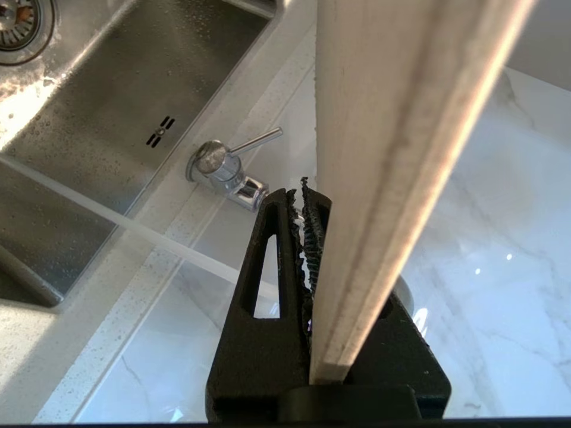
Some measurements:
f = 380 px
### How far away from the viewer does the steel sink at [122, 89] sit? Don't use digits.
Five hundred thirty-three millimetres.

### What's the distance from my viewpoint to the point at [463, 396]? Don't use digits.
Four hundred ninety-five millimetres.

### If I drew a straight line from the steel sink at [122, 89] to the point at [523, 108], how long would it be? Don't use digits.
Six hundred forty-three millimetres.

### Give me the range from the camera to the point at [136, 39]. Don't use digits.
Five hundred fifty-eight millimetres.

### Looking at this photo, what's the depth of the point at [523, 108]? Don't use digits.
Six hundred fifty-nine millimetres.

### Please compare the point at [59, 289] and the point at [558, 40] and say which is nearer to the camera.
The point at [59, 289].

### please estimate depth for the point at [86, 100]
Don't use digits.
Five hundred twenty-one millimetres.

